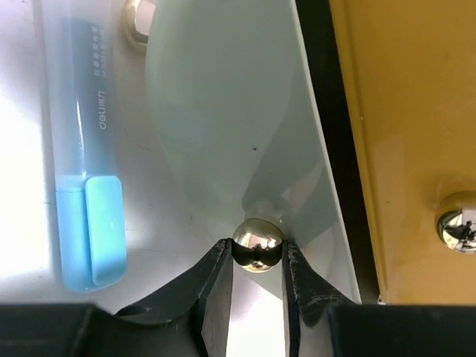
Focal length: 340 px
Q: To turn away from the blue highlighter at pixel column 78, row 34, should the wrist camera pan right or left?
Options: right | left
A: right
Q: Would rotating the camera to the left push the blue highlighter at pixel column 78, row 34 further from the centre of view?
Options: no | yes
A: no
